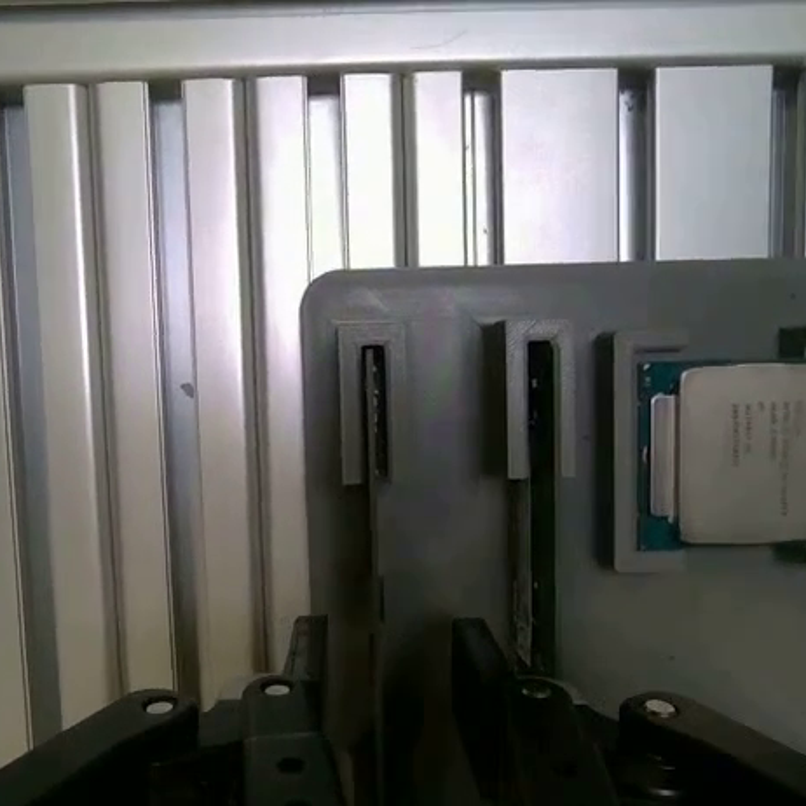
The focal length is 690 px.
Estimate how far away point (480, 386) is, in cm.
17.1
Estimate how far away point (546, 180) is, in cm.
17.6
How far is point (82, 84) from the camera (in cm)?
17.7
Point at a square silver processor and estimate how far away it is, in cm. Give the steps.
Position in the image: (756, 423)
Edges: (758, 363), (758, 543)
Size in pixels = 543 - 363 = 180 px
True size ≈ 4.2 cm
Distance = focal length × true size / size in pixels = 690 × 4.2 / 180 = 16.1 cm
